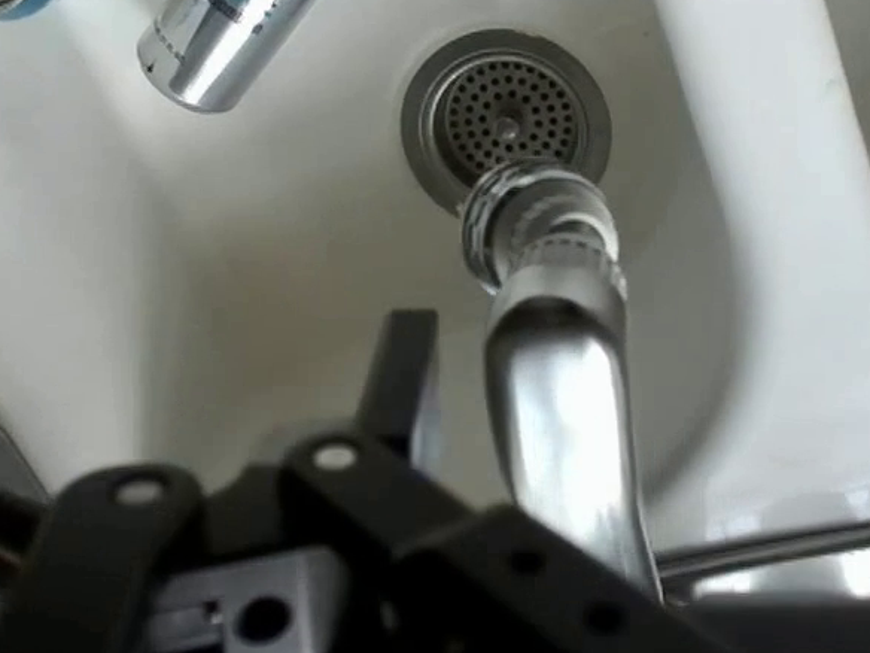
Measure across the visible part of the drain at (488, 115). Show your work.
Real size ≈ 11.2 cm
Opposite edges: (403, 135), (601, 91)
Apparent size = sqrt((601 - 403)^2 + (135 - 91)^2) = 203 px
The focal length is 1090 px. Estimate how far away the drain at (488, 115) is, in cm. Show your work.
Distance = focal length * real size / apparent size = 1090 * 11.2 / 203 = 60.1 cm
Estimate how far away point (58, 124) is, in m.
0.553
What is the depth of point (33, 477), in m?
0.449
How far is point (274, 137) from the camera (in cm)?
60.6
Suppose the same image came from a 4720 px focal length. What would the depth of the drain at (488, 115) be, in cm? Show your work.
Distance = focal length * real size / apparent size = 4720 * 11.2 / 203 = 260.4 cm
